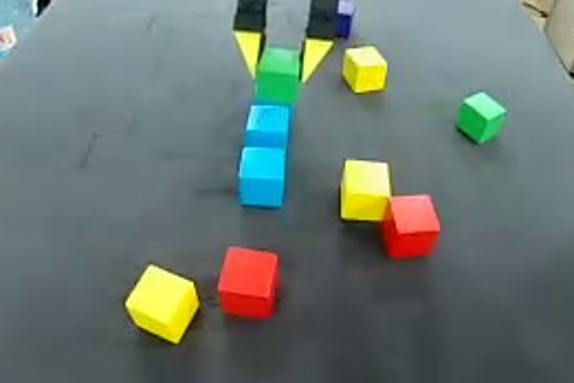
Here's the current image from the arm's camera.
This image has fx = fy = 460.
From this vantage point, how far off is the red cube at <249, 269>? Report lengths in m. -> 0.270
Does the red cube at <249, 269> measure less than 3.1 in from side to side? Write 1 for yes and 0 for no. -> 1
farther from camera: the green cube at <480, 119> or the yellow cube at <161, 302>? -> green cube
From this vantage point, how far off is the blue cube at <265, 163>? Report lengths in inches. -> 12.4
